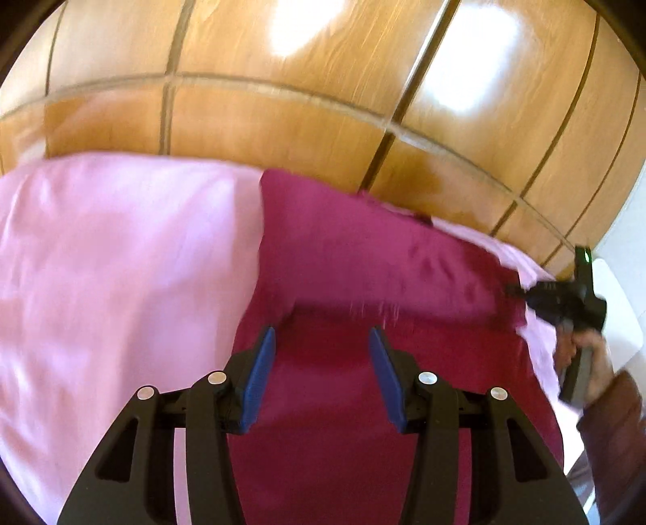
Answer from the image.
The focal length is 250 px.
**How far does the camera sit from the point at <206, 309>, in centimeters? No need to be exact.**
Around 17 centimeters.

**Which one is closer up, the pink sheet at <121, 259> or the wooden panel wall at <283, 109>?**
The pink sheet.

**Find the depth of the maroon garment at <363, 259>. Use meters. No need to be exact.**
Around 0.24 meters.

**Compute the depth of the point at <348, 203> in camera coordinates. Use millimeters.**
Around 286 millimeters.

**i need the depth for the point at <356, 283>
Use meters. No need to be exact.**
Around 0.22 meters.

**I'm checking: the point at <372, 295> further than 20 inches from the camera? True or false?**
False.

